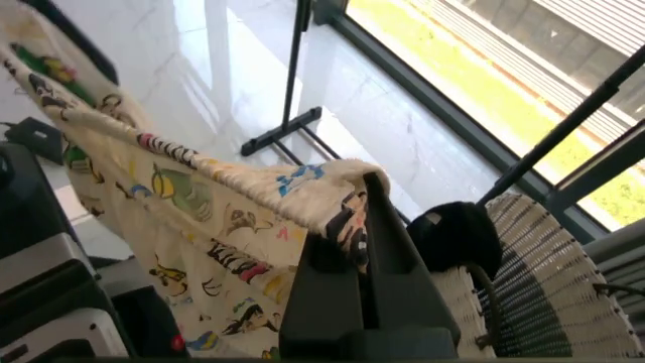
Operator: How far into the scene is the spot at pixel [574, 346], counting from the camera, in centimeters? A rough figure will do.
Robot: Around 69 cm.
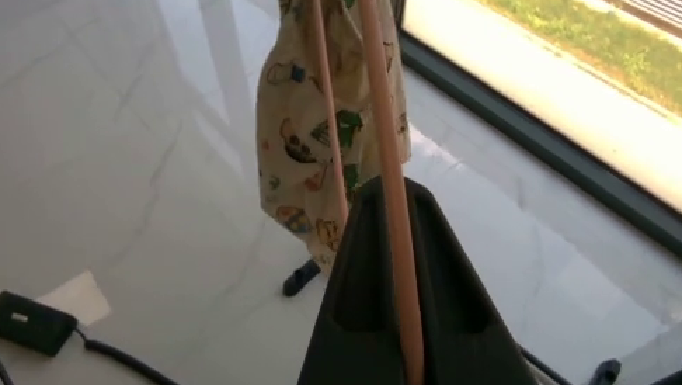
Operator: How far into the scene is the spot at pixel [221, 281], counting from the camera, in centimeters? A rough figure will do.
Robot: Around 92 cm.
